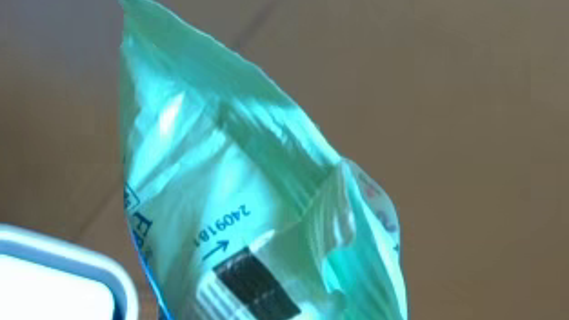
Q1. Guess how far pixel x=400, y=206 is from the lens.
A1. ~43.1 cm

Q2. Which has the larger depth value, pixel x=244, y=79 or pixel x=48, y=250?
A2. Pixel x=48, y=250

Q3. What's farther from the viewpoint: pixel x=411, y=151 or pixel x=60, y=100?
A3. Pixel x=411, y=151

Q4. Find the depth of pixel x=29, y=280.
A4. ~24.0 cm

Q5. Camera distance of pixel x=411, y=46?
A5. ~31.7 cm

Q6. What's the distance between pixel x=244, y=79 and pixel x=60, y=100?
A6. ~22.4 cm

